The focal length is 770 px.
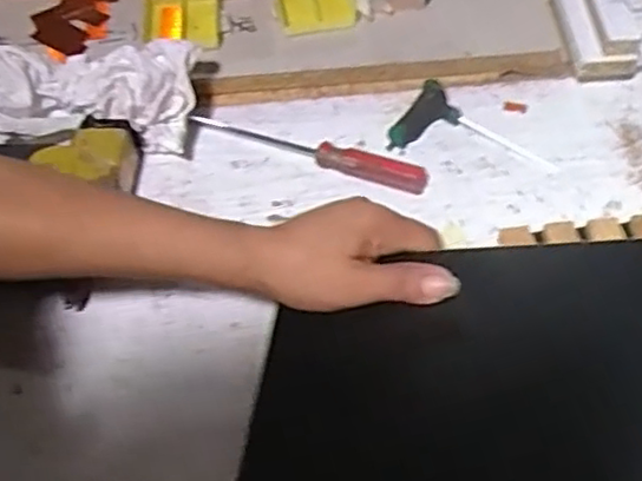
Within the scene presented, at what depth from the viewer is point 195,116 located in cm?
62.4

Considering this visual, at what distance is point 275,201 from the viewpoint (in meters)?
0.590

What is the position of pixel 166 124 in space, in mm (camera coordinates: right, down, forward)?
(-117, -88, 585)

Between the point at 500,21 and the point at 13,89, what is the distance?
40.6 cm

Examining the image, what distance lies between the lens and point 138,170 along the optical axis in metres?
0.596

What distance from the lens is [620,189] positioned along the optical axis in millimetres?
586

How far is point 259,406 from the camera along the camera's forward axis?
20.14 inches

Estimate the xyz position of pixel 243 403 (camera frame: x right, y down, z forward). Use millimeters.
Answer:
(-50, 105, 495)

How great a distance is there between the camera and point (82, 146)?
56.5 centimetres

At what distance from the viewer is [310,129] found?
2.042 ft

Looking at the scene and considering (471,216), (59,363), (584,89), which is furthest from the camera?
(584,89)

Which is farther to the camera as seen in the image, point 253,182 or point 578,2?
point 578,2

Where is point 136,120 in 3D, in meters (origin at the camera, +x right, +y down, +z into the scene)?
(-0.139, -0.090, 0.578)

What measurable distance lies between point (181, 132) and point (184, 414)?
0.724 feet

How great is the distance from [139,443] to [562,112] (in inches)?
16.32

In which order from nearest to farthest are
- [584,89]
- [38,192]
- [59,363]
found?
[38,192] < [59,363] < [584,89]

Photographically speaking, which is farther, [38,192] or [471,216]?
[471,216]

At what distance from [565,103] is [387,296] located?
0.300 m

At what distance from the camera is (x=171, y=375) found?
0.510 meters

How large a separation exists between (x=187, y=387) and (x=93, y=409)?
61 millimetres

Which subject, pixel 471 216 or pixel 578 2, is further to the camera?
pixel 578 2

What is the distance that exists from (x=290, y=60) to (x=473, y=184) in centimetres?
18.2

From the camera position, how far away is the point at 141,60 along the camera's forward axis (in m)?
0.573
